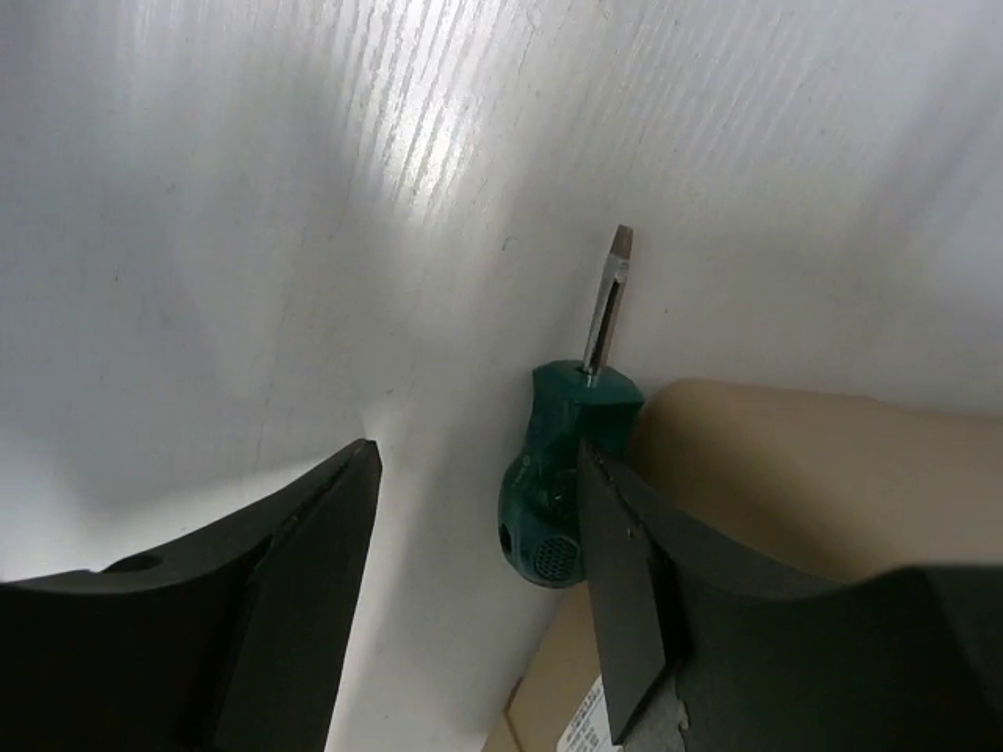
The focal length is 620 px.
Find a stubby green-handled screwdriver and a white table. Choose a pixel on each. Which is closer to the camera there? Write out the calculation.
Stubby green-handled screwdriver: pixel (552, 462), depth ≈ 15.3 cm
White table: pixel (282, 188), depth ≈ 11.5 cm
Depths: 11.5 < 15.3
Closer: white table
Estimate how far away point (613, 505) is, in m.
0.104
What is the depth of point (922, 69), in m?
0.161
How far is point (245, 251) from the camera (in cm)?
11.8
